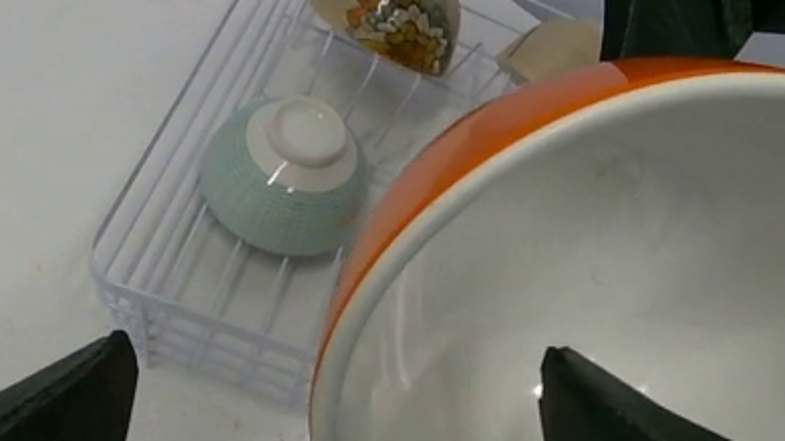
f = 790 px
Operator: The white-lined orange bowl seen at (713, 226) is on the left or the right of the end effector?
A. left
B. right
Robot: B. right
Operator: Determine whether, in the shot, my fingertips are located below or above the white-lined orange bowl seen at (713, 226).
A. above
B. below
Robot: B. below
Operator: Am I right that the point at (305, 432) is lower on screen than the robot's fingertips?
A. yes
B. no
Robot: A. yes
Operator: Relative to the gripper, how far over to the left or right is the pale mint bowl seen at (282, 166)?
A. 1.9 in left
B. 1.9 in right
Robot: A. 1.9 in left
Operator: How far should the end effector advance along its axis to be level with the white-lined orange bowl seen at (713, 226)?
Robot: 0.7 in
